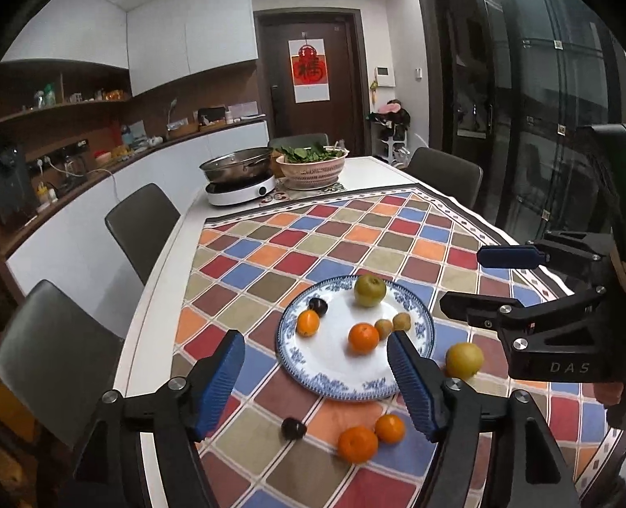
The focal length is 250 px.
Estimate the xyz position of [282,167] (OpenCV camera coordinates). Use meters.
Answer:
(-0.103, -0.289, 0.809)

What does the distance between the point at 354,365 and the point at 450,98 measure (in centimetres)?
209.4

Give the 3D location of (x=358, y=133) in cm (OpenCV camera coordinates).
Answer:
(45.2, -121.4, 229.0)

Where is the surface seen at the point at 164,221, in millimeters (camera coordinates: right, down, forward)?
(-573, -133, 854)

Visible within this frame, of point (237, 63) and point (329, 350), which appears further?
point (237, 63)

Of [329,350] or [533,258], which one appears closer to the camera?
[533,258]

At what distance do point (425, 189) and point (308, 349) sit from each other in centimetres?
70.6

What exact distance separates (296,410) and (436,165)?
920mm

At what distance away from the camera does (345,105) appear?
7.084 feet

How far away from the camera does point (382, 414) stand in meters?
0.233

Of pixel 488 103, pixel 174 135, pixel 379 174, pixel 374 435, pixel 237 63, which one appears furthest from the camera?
pixel 174 135

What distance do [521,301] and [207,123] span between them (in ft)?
7.072

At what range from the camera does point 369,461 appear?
0.188 metres

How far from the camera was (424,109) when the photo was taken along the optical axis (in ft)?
5.493

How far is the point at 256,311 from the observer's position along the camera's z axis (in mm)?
393

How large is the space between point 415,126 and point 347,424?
2.265m

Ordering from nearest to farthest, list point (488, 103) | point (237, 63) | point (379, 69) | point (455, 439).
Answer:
point (455, 439) < point (488, 103) < point (237, 63) < point (379, 69)

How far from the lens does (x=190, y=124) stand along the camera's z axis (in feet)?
5.533

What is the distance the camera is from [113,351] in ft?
1.808

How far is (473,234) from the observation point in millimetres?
526

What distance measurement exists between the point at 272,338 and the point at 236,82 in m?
2.142

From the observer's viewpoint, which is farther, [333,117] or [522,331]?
[333,117]

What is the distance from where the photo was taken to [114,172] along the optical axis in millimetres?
987
